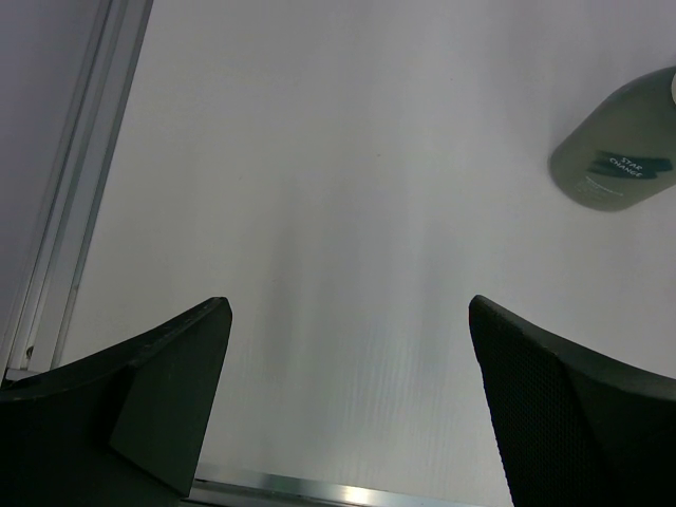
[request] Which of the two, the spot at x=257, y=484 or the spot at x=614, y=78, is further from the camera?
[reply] the spot at x=614, y=78
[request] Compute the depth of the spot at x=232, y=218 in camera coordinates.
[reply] about 394 mm
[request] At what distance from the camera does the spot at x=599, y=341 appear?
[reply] about 357 mm
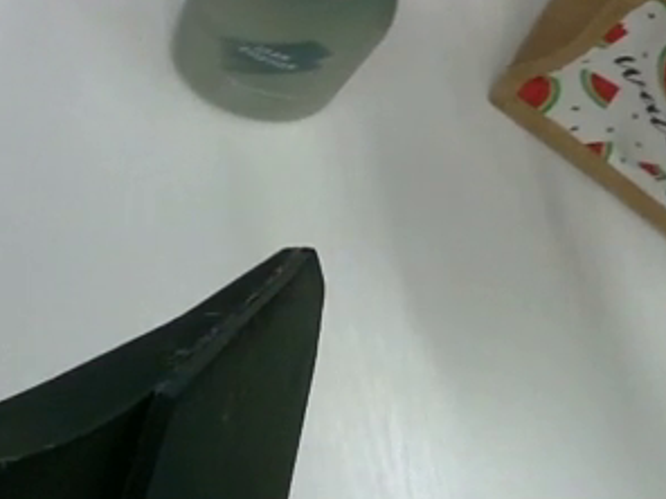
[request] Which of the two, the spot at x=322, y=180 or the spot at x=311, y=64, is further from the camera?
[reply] the spot at x=322, y=180
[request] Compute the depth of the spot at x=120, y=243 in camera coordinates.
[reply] about 439 mm
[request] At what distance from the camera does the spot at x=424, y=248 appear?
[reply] about 483 mm
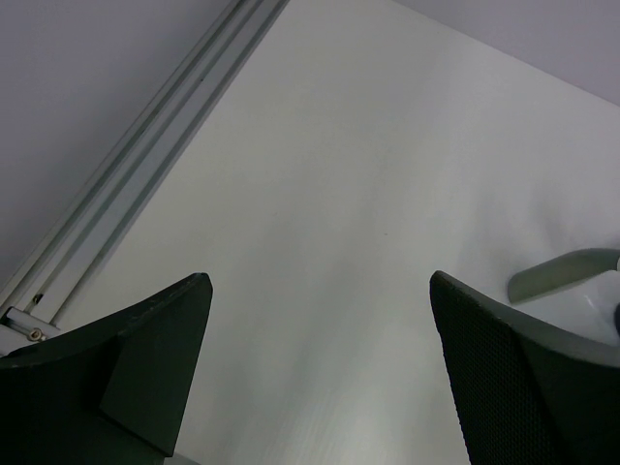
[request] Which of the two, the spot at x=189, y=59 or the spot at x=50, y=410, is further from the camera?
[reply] the spot at x=189, y=59
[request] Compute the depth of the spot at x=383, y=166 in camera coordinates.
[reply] about 499 mm
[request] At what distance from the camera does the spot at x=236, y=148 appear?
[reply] about 474 mm
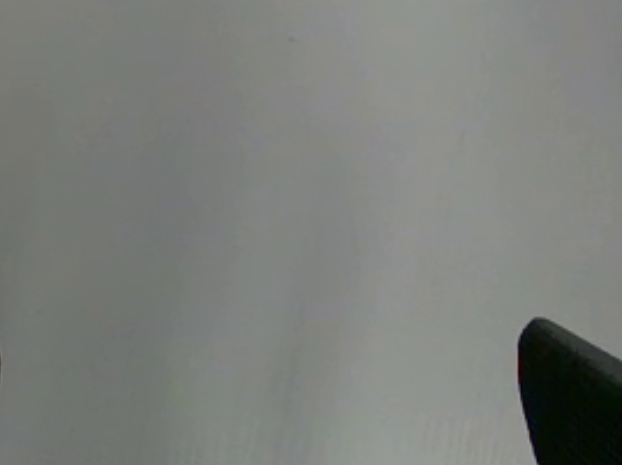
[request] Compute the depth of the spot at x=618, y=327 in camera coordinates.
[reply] about 398 mm
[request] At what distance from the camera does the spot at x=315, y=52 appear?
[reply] about 390 mm
